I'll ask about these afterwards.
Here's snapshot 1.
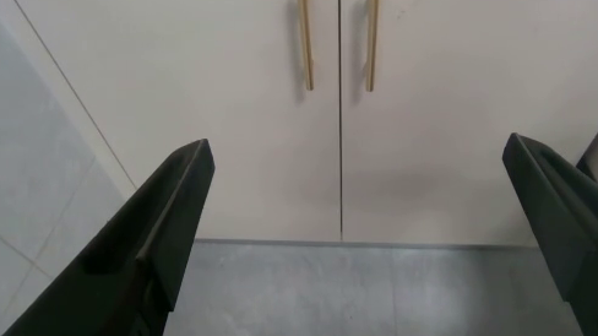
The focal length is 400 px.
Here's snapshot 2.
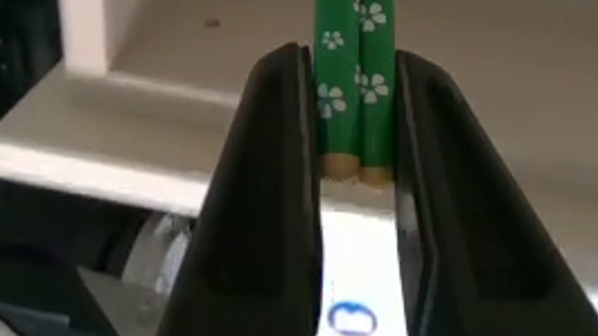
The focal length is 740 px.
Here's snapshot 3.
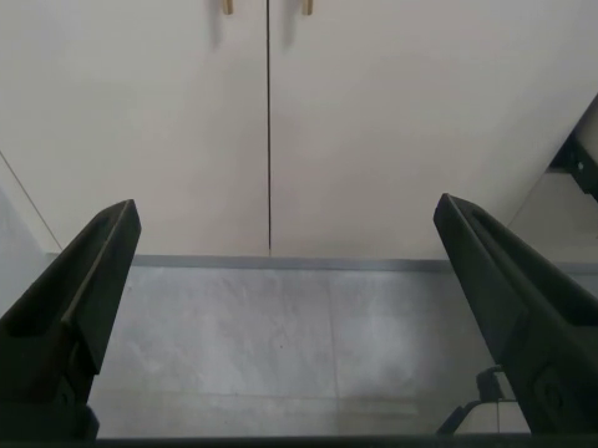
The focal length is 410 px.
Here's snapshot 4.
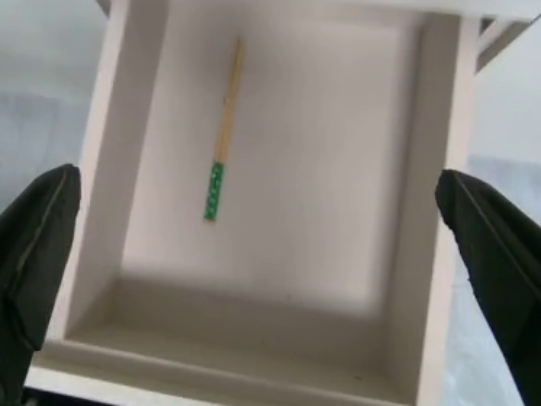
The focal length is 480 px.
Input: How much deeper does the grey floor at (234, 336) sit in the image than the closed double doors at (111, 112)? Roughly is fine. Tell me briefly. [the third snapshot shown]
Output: Around 0.23 metres, I think.
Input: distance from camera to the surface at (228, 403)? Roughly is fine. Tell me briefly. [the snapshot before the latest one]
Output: Approximately 0.66 metres.
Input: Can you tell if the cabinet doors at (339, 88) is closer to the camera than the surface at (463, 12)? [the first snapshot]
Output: Nope
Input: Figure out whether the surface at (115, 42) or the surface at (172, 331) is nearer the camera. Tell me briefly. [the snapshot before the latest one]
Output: I'd say the surface at (115, 42).
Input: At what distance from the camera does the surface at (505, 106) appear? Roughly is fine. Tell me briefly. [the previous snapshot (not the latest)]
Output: 0.54 metres from the camera.
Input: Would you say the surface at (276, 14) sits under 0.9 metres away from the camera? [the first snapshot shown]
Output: Yep
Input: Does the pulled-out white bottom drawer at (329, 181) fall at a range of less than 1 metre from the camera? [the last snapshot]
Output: Yep
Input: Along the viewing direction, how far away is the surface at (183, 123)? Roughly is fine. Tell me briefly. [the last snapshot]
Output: I'd say 0.58 metres.
